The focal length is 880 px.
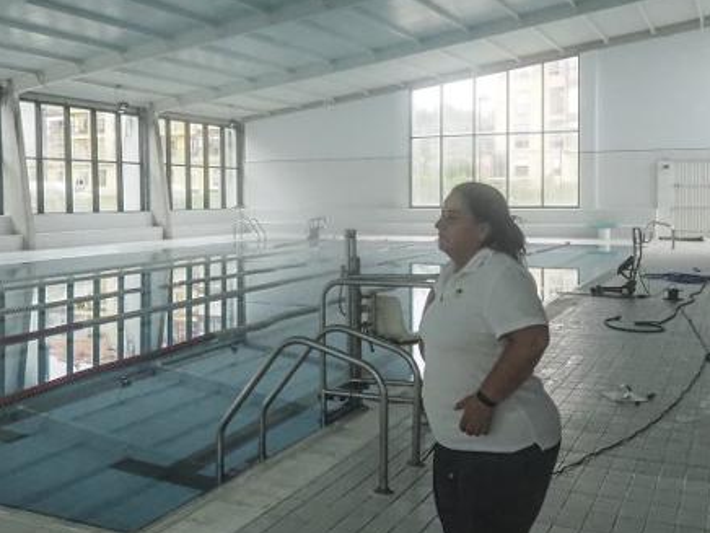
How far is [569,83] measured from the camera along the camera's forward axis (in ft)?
86.0

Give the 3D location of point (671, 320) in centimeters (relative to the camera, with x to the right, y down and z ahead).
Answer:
(327, 54, 962)

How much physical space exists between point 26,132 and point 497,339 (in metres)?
22.9

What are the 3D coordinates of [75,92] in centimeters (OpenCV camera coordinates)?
(-782, -485, 2371)

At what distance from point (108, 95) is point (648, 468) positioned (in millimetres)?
22719

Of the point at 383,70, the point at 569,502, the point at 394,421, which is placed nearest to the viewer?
the point at 569,502

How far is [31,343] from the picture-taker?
30.4 ft

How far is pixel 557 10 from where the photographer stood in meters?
20.5

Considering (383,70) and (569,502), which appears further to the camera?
(383,70)

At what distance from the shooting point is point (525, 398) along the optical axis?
2.25 m

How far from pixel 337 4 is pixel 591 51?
1136 centimetres

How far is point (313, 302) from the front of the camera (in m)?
12.8

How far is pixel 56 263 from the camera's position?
18.3 metres

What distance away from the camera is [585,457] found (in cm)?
467

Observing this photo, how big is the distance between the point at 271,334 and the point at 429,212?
18422 mm

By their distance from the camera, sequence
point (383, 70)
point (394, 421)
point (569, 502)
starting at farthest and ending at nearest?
point (383, 70)
point (394, 421)
point (569, 502)

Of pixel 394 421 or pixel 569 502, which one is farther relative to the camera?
pixel 394 421

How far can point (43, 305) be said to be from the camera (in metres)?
12.0

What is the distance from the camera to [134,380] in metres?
7.50

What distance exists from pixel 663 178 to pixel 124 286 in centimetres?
1629

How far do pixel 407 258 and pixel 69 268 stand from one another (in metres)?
7.06

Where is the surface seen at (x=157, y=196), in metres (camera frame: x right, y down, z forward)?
(-6.22, -2.20, 26.82)
